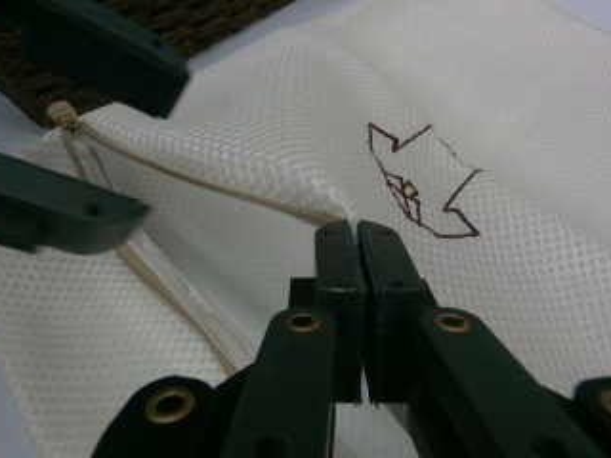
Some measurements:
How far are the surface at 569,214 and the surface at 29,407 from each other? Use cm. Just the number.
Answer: 22.5
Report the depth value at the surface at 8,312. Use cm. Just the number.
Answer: 14.9
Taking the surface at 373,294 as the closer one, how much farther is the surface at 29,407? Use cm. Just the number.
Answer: 5.3
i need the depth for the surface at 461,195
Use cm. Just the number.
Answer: 18.8
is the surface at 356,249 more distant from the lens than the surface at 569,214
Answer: No
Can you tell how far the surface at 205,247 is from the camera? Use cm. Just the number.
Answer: 18.4
